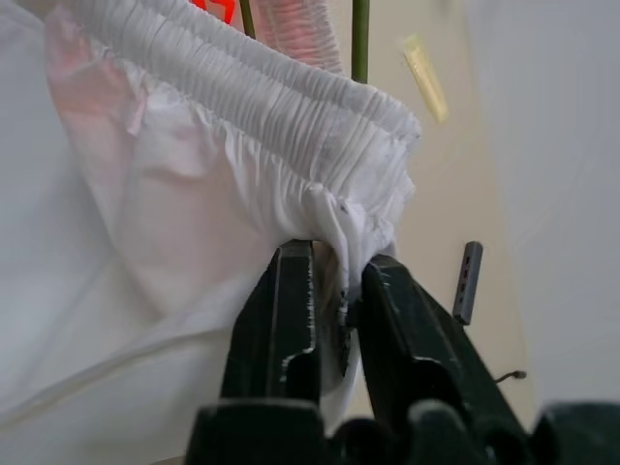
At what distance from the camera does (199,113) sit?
0.362ft

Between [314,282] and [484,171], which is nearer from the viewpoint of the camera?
[314,282]

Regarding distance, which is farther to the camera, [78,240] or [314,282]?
[78,240]

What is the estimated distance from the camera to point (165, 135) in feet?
0.384

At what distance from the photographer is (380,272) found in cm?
7.6

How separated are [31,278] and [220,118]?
155 millimetres

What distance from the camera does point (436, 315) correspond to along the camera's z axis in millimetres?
67

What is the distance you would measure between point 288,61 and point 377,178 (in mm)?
39

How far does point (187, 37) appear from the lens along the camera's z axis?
108mm

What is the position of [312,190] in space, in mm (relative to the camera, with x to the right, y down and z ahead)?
(2, -9, 86)

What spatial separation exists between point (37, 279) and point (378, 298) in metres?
0.195

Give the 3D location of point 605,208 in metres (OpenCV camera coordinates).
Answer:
(0.392, -0.025, 0.490)

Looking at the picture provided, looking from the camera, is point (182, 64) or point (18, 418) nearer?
point (182, 64)

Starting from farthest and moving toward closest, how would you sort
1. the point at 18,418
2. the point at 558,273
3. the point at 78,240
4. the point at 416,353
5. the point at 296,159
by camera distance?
the point at 558,273 → the point at 78,240 → the point at 18,418 → the point at 296,159 → the point at 416,353

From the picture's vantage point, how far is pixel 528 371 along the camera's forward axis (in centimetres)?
54.9

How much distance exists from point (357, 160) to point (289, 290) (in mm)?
33

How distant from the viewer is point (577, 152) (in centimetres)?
51.0

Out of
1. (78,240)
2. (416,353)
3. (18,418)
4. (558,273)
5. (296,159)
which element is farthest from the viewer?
(558,273)

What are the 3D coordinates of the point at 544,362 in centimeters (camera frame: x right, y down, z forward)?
(34.3, 19.2, 53.6)

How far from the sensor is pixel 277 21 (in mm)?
133

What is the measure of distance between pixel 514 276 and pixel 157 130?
1.880ft

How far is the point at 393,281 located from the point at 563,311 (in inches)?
22.45

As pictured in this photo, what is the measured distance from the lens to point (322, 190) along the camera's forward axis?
8.5cm
